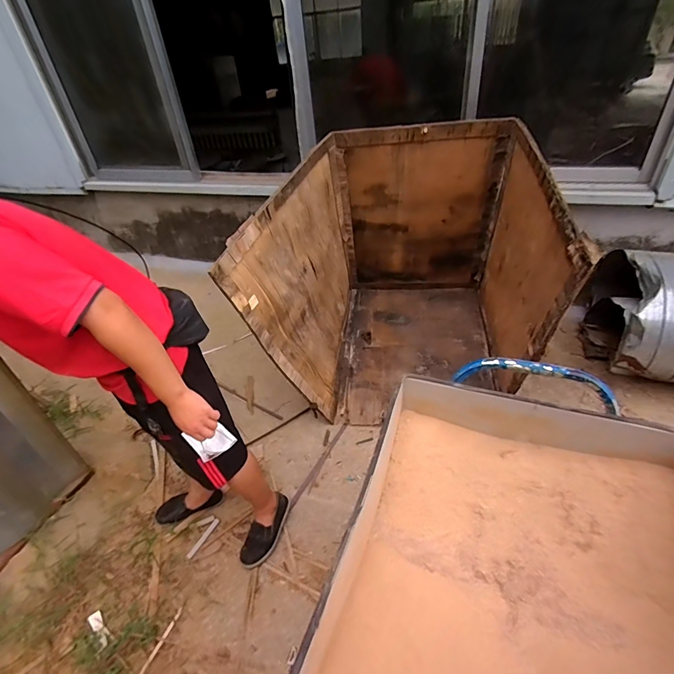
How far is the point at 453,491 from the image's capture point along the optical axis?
90.0 cm

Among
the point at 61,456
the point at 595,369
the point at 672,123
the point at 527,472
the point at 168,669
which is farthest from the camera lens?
the point at 595,369

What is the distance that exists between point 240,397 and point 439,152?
147.2cm

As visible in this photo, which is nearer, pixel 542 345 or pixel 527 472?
pixel 527 472

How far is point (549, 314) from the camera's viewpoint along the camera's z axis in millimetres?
1128

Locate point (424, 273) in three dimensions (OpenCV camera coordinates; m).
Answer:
(0.486, -0.354, 2.144)

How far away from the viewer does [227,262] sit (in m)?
1.209

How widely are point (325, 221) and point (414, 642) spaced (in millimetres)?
1573

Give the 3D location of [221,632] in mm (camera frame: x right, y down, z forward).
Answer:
(-361, 926, 1201)

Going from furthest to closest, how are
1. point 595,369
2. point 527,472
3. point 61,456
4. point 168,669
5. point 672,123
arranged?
point 595,369 > point 672,123 > point 61,456 > point 168,669 > point 527,472

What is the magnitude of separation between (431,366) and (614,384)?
0.819 metres

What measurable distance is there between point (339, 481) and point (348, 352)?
26.01 inches

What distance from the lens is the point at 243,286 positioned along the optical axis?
1.270 metres

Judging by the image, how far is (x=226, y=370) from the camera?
202.6 cm

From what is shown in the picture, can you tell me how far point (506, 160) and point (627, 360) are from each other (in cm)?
99.2

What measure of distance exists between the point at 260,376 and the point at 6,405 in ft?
3.223

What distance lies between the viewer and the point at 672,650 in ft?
2.161

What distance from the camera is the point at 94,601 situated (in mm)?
1289

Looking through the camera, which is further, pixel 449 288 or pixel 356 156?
pixel 449 288

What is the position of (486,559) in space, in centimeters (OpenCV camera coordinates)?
(31.6, 47.1, 81.4)

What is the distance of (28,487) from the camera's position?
1.313 meters

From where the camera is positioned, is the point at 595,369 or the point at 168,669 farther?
the point at 595,369

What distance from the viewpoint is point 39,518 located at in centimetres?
132.8
